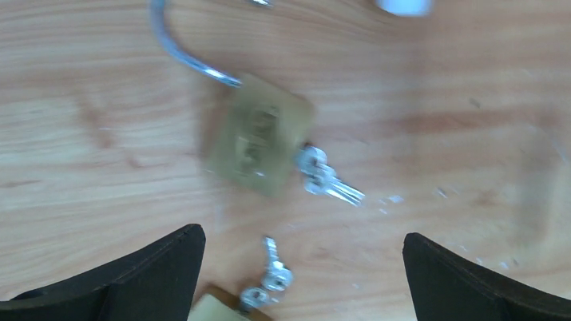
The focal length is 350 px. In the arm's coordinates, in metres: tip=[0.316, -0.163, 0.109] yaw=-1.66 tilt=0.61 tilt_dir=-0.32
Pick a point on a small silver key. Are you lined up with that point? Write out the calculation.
Small silver key: pixel (322, 181)
Where the gripper would land if it went straight down: (282, 183)
Offset right in the image ~ 0.028 m
Offset up in the image ~ 0.001 m
Image right, in the arm's axes = (cos(yaw), sin(yaw)) = (cos(-1.66), sin(-1.66)) = (-0.089, -0.996)
Image up, in the arm's axes = (-sin(yaw), cos(yaw)) = (0.996, -0.089)
Move = offset right * image right + offset up * image up = 0.028 * (-0.089, -0.996) + 0.001 * (0.996, -0.089) = (-0.001, -0.028) m
Target = tip + move = (0.316, -0.163) + (-0.001, -0.028) = (0.315, -0.191) m
Distance to move = sqrt((-0.001)**2 + (-0.028)**2) = 0.028 m
Lined up (within 0.02 m)? 0.028 >= 0.02, so no
